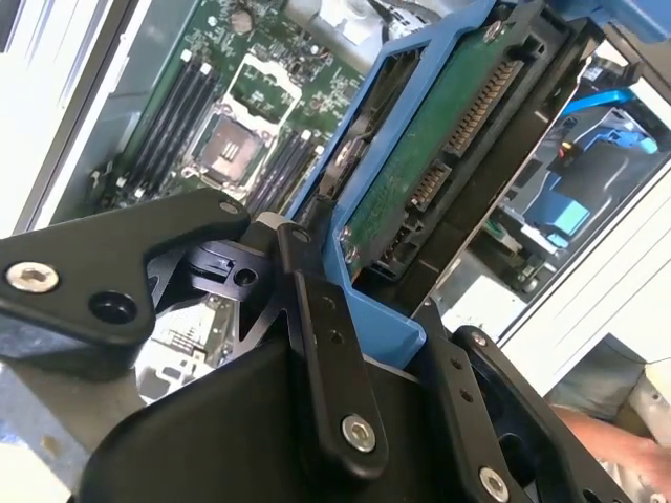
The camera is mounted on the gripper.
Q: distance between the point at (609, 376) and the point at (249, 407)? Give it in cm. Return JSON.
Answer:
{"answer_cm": 124.6}
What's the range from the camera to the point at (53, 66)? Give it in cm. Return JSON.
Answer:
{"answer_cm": 43.8}
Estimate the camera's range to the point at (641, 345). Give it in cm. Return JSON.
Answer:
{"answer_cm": 81.4}
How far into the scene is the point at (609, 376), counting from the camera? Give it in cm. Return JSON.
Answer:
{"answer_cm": 104.7}
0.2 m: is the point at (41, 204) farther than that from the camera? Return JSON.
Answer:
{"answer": true}
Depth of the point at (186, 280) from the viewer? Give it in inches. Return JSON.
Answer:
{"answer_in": 4.2}
